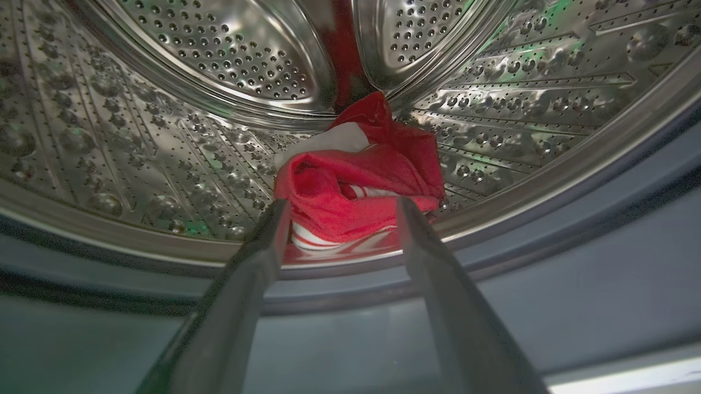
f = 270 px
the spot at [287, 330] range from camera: 16.9 cm.
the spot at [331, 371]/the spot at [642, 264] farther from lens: The spot at [331, 371].
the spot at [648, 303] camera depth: 11.5 cm.
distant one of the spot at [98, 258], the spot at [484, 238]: The spot at [484, 238].
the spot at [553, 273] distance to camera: 15.3 cm.
